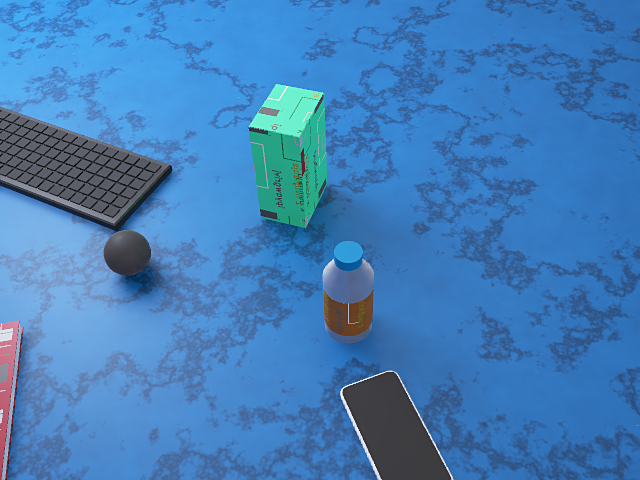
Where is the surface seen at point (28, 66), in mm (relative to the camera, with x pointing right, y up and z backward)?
(-498, 297, -1180)

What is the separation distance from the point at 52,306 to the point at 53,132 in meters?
0.32

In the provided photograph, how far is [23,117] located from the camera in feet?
3.48

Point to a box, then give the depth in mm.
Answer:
(290, 154), 820 mm

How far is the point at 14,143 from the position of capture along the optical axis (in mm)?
1021

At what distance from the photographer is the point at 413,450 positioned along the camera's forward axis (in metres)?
0.69

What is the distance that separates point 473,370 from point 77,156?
2.065 ft

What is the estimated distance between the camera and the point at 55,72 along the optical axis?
3.826 feet

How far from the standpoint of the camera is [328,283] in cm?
73.1

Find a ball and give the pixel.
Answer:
(127, 252)

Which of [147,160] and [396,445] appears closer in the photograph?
[396,445]

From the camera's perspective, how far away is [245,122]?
3.485ft

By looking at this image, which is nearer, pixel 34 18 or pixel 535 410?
pixel 535 410

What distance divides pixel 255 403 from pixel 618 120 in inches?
27.32

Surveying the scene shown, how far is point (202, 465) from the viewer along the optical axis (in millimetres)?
700

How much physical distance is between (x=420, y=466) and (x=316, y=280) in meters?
0.26

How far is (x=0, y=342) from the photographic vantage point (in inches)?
31.09

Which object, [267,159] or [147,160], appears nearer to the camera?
[267,159]

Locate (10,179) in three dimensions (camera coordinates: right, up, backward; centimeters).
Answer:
(-43.6, 8.5, -97.2)
